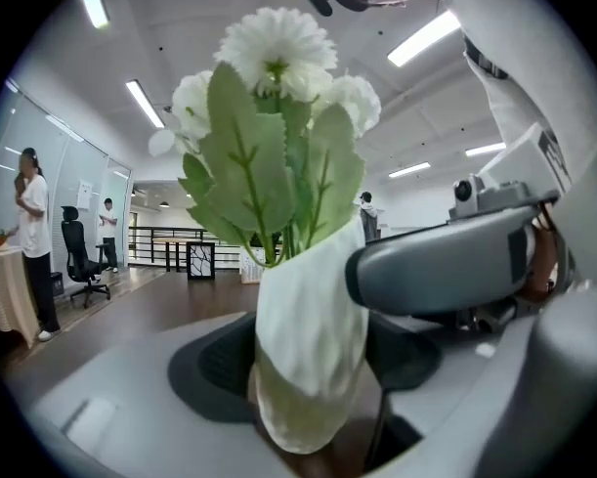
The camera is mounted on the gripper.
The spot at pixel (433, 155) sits 2.71 metres from the camera.
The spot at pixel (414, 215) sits 3.97 metres from the camera.
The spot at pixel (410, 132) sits 2.31 metres from the camera.
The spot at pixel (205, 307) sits 0.33 metres from the camera.
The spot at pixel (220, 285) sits 0.49 metres from the camera.
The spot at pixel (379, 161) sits 3.77 metres from the camera.
